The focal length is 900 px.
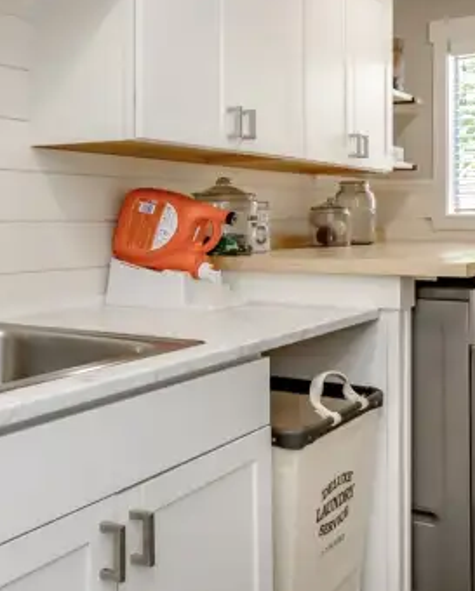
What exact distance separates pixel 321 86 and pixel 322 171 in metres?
0.56

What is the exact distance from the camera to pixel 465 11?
4.09 m

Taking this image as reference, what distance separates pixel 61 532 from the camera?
126cm

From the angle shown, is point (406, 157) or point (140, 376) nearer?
point (140, 376)

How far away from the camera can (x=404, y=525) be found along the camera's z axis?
240 centimetres

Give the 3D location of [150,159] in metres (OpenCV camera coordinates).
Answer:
(-0.26, -0.41, 2.67)

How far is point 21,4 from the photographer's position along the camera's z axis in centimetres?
214

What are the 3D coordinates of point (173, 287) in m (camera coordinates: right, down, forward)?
(-0.17, -0.02, 2.40)

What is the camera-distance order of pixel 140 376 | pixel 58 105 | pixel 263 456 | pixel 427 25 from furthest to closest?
pixel 427 25 > pixel 58 105 > pixel 263 456 > pixel 140 376

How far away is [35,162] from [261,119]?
0.66 meters

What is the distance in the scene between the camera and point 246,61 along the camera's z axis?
2.43m

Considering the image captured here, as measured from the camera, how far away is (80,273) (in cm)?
241

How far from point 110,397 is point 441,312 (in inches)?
50.2

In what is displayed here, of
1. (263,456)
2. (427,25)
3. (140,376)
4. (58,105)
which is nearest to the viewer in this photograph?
(140,376)

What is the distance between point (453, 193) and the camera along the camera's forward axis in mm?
4183

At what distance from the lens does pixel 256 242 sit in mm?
2837

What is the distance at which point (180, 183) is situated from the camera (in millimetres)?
2870

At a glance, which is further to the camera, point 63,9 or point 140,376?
point 63,9

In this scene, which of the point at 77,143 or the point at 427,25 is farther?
the point at 427,25

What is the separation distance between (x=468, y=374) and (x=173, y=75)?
3.56ft

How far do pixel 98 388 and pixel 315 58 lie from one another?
5.91 feet

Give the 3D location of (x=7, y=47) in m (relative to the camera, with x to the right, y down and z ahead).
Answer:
(-0.55, -0.59, 2.12)

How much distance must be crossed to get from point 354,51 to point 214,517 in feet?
6.46
